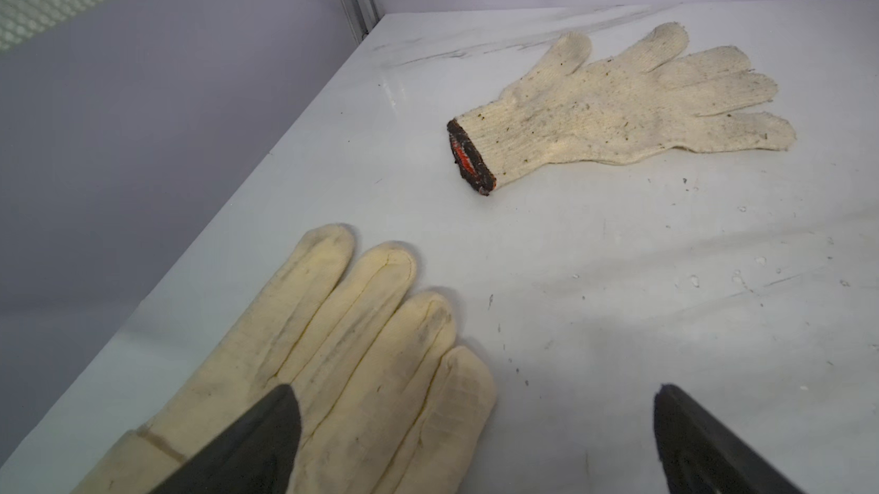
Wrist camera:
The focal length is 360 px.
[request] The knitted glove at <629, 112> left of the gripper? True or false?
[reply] False
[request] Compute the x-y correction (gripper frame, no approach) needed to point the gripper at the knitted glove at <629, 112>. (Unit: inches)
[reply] Right 3.9in and up 1.3in
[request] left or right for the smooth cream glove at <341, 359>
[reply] Left
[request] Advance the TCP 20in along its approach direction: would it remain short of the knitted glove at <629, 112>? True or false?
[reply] False
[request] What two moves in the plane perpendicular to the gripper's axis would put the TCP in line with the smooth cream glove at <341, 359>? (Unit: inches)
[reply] Left 2.5in and down 1.6in
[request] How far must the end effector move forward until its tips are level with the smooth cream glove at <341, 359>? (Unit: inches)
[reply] 2.0in
